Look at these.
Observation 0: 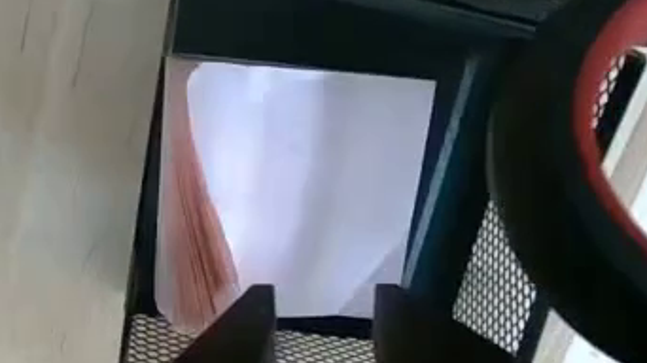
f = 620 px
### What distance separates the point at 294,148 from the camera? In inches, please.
6.5 inches

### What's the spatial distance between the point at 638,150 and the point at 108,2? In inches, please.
6.8 inches

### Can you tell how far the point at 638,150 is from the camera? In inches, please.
8.3 inches

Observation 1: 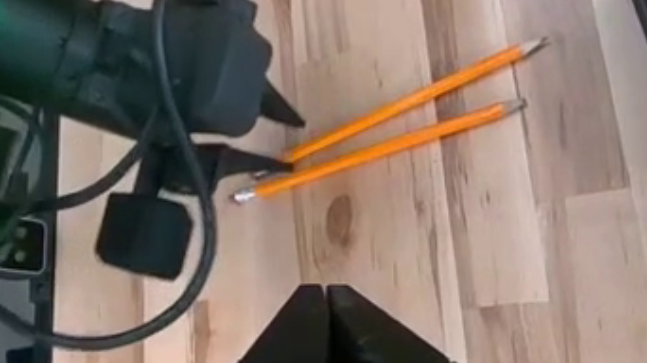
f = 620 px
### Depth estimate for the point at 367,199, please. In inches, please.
14.2 inches

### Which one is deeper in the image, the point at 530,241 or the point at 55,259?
the point at 55,259

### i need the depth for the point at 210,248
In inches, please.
10.8 inches

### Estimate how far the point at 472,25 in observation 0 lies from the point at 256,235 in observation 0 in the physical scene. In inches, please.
3.2 inches

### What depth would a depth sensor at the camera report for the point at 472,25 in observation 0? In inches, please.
6.7 inches

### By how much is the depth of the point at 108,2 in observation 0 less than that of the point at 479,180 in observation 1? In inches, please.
6.8 inches

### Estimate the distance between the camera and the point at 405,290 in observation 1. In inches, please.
13.3 inches

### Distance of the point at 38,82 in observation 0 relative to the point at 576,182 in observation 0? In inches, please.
5.9 inches

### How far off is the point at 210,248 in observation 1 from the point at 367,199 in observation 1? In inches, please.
4.6 inches

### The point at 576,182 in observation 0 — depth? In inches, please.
2.0 inches

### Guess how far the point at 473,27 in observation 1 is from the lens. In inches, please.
13.9 inches

